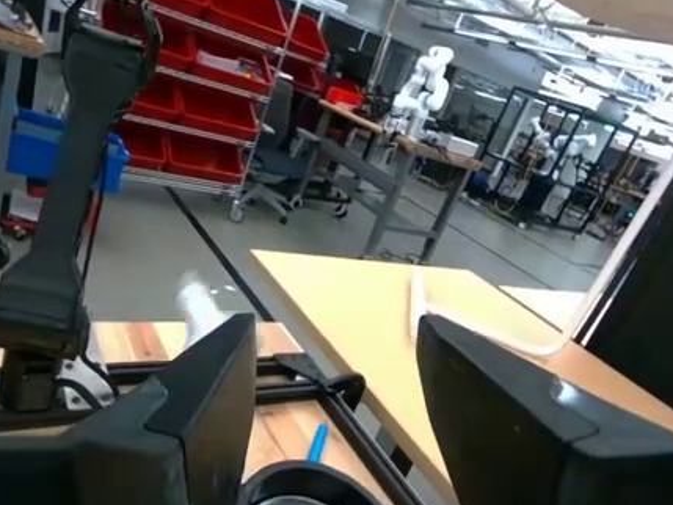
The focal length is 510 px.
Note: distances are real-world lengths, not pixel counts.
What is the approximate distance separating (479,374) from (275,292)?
0.888 m

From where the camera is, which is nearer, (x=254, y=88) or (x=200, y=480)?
(x=200, y=480)

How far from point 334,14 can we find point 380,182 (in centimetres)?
218.3

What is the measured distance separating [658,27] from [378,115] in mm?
2999

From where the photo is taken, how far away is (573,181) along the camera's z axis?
5.930 m

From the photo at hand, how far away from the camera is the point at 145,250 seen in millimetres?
2692

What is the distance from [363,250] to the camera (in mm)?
3892

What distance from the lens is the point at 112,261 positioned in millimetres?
2462

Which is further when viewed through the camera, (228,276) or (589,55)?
(589,55)

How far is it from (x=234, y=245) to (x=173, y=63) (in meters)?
1.179

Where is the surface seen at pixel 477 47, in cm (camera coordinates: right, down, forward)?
(155.3, -227.5, 570.1)

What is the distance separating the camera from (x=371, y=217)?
4.734m

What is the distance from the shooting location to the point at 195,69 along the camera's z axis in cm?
306.7

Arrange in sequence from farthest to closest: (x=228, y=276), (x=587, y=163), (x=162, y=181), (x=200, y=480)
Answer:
(x=587, y=163)
(x=162, y=181)
(x=228, y=276)
(x=200, y=480)

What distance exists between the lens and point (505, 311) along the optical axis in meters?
1.270

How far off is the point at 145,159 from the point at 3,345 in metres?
2.933

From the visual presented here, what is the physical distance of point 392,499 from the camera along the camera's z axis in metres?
0.583

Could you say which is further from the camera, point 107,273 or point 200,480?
point 107,273

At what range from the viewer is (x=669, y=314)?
3.868 ft

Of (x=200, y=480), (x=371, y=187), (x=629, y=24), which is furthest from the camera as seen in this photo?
(x=371, y=187)

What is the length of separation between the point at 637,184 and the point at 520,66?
5.903 feet

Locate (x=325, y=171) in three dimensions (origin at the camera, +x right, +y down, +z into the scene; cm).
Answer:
(-10.0, -66.9, 417.6)

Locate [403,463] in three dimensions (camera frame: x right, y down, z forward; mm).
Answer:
(87, 278, 677)
